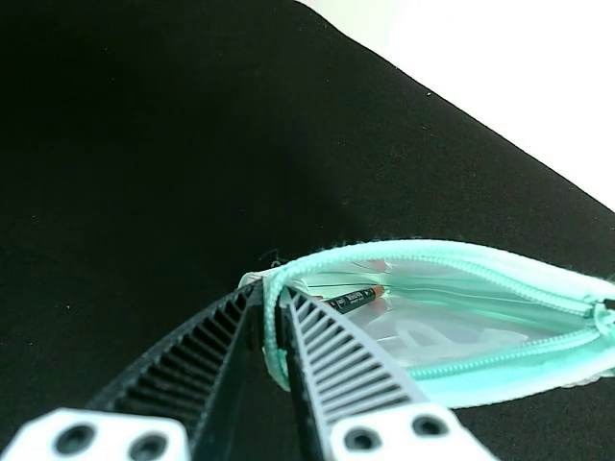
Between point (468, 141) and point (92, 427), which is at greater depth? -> As for point (468, 141) and point (92, 427), the farther away is point (468, 141).
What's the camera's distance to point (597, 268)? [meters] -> The camera depth at point (597, 268) is 0.305 meters.
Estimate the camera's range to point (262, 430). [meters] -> From the lens, point (262, 430) is about 0.256 meters away.
